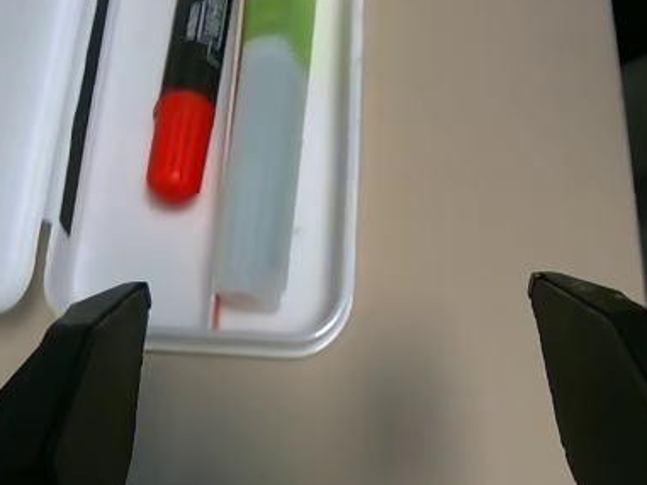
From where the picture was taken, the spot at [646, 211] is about 409 mm away.
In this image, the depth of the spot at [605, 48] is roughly 228 mm.
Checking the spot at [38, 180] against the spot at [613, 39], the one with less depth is the spot at [38, 180].
